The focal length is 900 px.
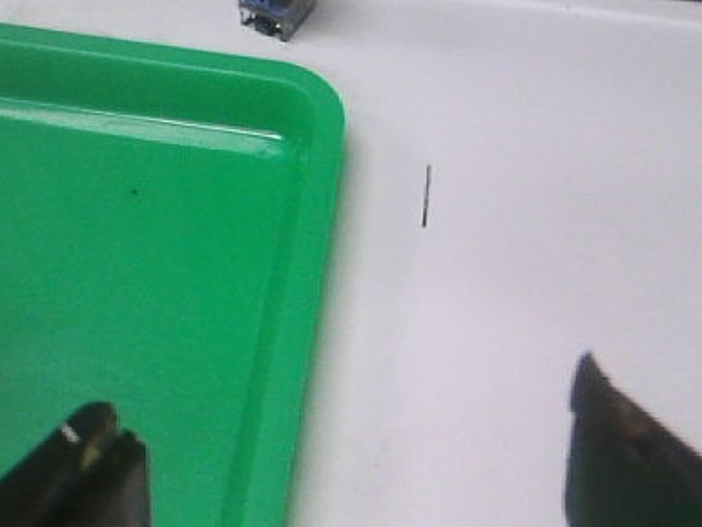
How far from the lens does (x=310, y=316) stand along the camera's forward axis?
14.12 inches

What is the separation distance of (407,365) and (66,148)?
0.195 meters

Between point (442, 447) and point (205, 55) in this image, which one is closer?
point (442, 447)

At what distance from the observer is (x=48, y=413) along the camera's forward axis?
1.170ft

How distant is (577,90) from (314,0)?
0.498ft

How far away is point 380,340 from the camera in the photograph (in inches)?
15.23

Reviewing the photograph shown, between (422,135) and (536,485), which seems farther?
(422,135)

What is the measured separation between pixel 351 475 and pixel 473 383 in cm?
6.5

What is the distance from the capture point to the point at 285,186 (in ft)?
1.396

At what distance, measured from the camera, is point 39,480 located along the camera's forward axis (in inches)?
3.57

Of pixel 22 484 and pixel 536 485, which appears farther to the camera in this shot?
pixel 536 485

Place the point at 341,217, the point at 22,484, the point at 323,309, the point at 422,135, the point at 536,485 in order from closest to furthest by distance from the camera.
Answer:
the point at 22,484 < the point at 536,485 < the point at 323,309 < the point at 341,217 < the point at 422,135

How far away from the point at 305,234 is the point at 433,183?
85mm

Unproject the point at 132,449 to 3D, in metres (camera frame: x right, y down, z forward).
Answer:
(-0.027, 0.023, 0.111)

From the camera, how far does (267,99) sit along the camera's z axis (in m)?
0.431

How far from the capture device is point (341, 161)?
0.405 m

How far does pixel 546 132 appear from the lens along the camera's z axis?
461mm

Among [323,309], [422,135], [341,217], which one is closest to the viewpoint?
[323,309]

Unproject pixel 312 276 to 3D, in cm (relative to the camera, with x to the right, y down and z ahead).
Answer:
(-1.6, 0.5, 36.9)

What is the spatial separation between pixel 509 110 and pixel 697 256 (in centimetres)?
11.8

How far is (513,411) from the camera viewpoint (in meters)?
0.374

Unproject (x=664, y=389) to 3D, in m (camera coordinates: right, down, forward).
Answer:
(0.132, 0.052, 0.385)

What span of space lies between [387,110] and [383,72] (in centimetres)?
2.8
